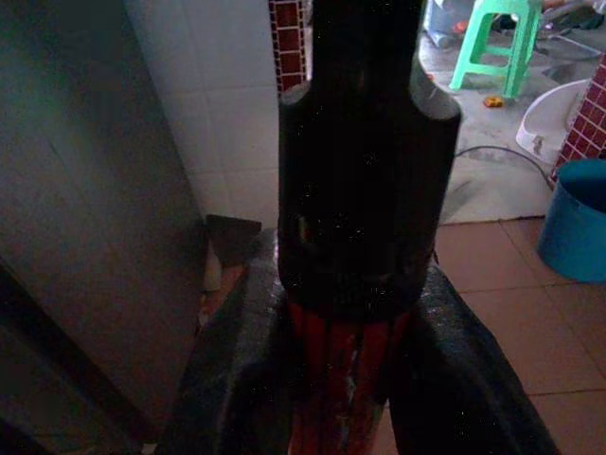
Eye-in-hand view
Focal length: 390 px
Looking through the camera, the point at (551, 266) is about 1086 mm away.
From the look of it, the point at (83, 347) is 519 mm from the camera.
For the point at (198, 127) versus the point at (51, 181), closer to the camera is the point at (51, 181).
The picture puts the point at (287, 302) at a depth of 65 mm.
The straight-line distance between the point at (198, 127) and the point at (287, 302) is 1028 mm.
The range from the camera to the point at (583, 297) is 1011 mm.
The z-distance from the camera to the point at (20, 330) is 468 mm.
